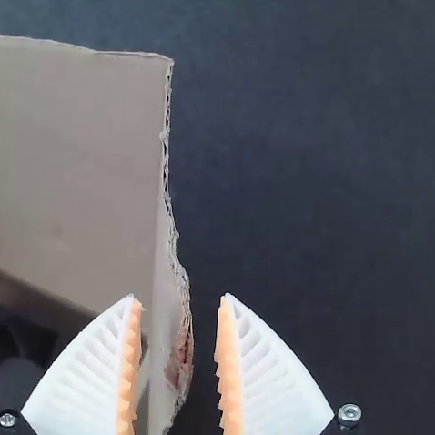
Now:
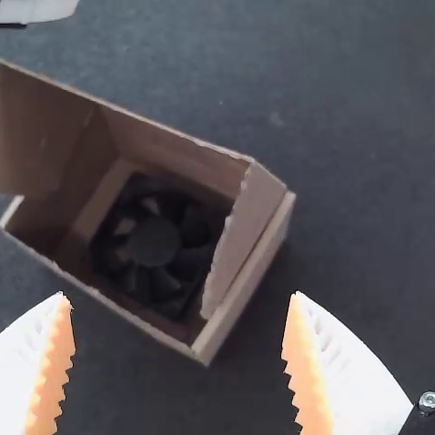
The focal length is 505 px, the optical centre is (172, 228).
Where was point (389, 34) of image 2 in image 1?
[319, 29]
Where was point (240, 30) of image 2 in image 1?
hidden
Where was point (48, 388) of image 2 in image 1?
on the gripper
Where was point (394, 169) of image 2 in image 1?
[341, 229]
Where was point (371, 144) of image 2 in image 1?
[305, 197]
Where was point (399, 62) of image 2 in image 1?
[335, 67]
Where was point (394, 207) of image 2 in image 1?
[345, 286]
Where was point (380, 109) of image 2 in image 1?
[314, 142]
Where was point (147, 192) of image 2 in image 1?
[4, 325]
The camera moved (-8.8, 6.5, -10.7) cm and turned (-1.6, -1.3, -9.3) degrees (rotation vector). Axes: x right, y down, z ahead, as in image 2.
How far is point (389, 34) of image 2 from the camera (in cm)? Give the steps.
Match in image 1: (319, 29)
Lens distortion: too large to triangulate
Depth by eye ≈ 48.3 cm
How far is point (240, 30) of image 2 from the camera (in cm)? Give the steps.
Match in image 1: hidden, so can't triangulate
Depth by eye ≈ 50.4 cm
